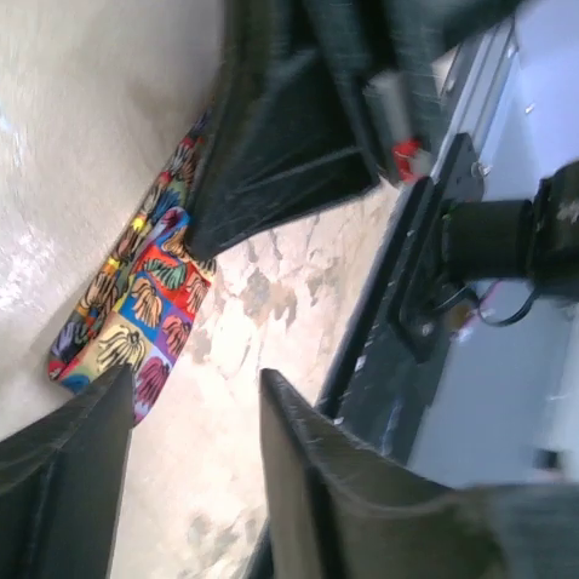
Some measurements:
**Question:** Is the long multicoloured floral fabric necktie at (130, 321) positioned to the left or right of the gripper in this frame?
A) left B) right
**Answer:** A)

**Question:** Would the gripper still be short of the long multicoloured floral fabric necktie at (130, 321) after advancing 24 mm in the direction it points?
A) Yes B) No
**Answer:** A)

